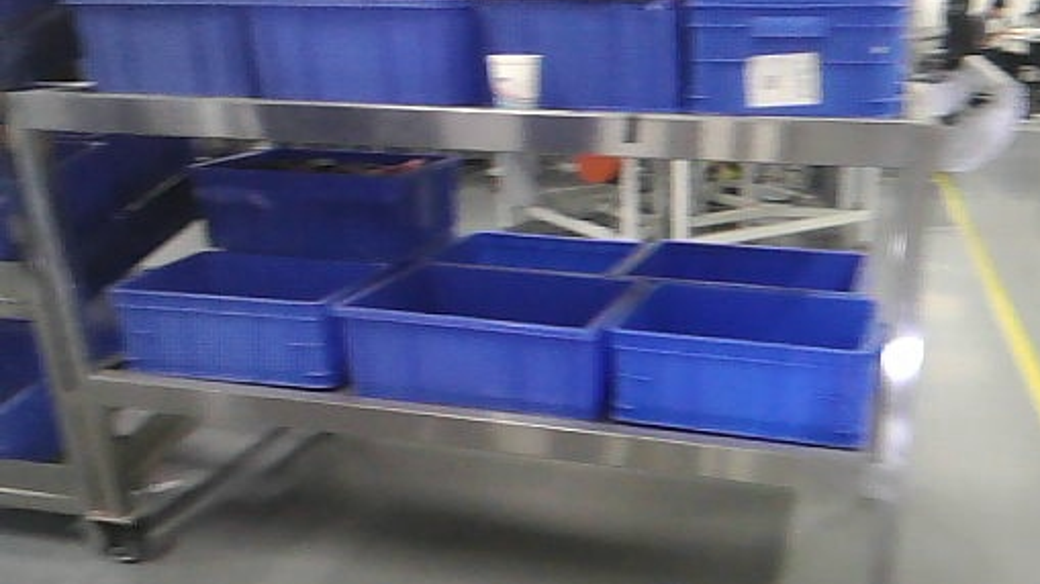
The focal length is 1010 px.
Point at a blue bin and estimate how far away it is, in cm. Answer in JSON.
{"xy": [710, 358], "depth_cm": 153.6}
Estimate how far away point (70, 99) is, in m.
1.644
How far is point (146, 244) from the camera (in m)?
2.006
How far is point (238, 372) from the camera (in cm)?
154.7
